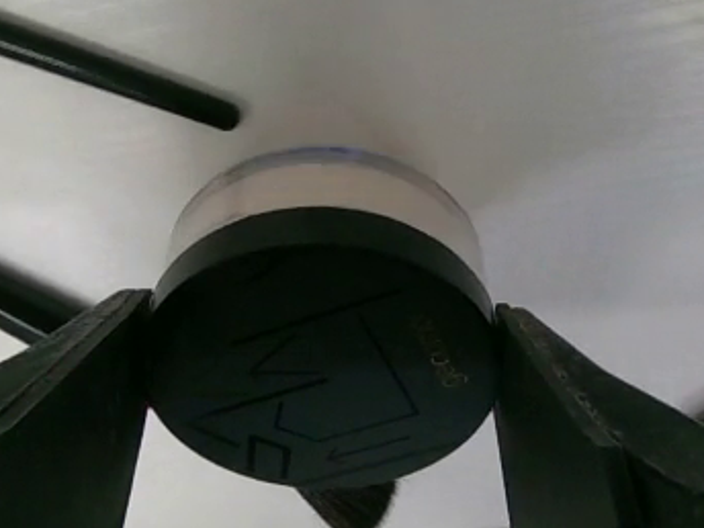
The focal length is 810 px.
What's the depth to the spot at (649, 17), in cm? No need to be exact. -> About 14 cm from the camera.
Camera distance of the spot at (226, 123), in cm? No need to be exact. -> I'd estimate 15 cm.
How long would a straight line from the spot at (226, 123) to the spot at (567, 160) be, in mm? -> I'd say 68 mm.
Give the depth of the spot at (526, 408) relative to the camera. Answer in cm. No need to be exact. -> Somewhere near 12 cm.
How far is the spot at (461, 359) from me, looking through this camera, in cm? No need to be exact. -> The camera is 14 cm from the spot at (461, 359).
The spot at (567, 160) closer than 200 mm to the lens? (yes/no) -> Yes.
